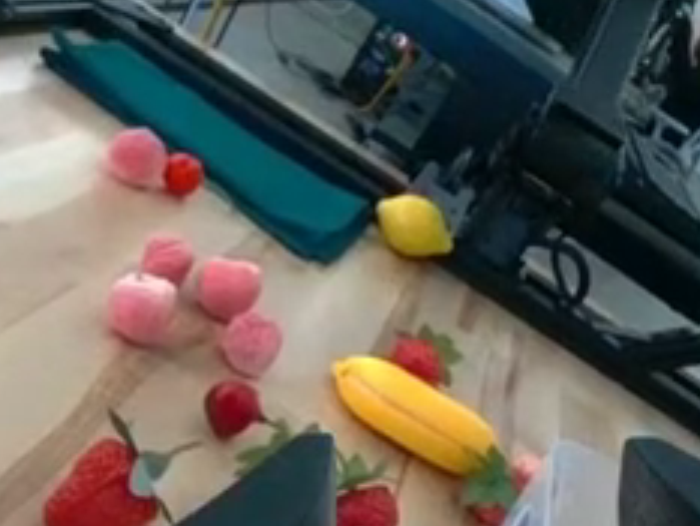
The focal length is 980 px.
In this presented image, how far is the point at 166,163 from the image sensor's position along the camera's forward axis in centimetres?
49.4

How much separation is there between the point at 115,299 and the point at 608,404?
326 mm

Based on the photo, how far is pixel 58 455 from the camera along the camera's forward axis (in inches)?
11.90

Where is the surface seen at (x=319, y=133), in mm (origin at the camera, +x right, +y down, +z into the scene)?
(-20, -90, 692)

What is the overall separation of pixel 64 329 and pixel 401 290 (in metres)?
0.242

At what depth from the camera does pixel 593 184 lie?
68.4cm

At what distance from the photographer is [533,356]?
575mm

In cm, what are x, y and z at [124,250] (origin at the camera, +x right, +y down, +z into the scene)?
(-9.6, -0.5, 42.1)

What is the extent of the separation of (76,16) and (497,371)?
0.354m

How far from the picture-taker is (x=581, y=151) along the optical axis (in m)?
0.686

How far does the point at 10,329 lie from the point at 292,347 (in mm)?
137

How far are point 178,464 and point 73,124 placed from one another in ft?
0.738

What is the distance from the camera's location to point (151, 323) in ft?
1.217

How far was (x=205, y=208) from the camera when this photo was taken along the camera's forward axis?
48.9cm

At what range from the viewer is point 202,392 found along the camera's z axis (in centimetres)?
36.5

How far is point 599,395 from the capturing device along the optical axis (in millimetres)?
585

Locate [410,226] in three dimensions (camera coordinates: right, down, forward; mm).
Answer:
(38, -22, 616)
